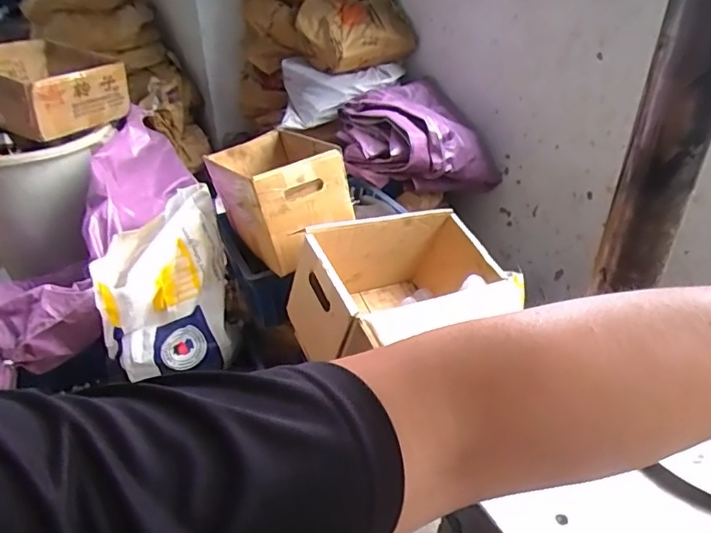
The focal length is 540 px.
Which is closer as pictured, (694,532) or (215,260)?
(694,532)

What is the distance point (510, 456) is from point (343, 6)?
4.843 ft

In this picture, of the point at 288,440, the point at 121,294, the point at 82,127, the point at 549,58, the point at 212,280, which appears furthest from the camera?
the point at 82,127

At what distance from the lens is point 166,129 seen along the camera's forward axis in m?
1.822

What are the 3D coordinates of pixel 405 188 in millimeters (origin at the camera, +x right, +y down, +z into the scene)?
(127, -194, 1347)

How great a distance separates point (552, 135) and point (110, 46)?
1.615 meters

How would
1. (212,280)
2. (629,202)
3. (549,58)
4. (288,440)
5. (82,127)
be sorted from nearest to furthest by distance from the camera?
1. (288,440)
2. (629,202)
3. (212,280)
4. (549,58)
5. (82,127)

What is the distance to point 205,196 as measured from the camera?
108.0cm

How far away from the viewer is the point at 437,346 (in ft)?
0.837

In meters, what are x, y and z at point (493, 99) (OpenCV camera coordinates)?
(0.370, -0.446, 1.426)

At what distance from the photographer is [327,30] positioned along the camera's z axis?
5.156 ft

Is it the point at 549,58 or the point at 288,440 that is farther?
the point at 549,58

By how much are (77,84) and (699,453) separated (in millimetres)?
1475

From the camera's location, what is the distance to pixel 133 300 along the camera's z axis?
37.32 inches

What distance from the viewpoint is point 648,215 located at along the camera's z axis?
487mm

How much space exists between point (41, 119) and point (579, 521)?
1393mm

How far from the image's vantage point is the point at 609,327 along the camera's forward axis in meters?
0.248

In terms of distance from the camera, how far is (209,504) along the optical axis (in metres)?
0.210

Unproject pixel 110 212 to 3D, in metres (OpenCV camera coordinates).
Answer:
(-0.520, -0.116, 1.182)

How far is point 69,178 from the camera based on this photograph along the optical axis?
1.373 m

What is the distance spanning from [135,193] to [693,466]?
1283 millimetres

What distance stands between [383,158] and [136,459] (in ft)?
3.702

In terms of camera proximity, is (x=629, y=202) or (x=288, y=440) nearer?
(x=288, y=440)
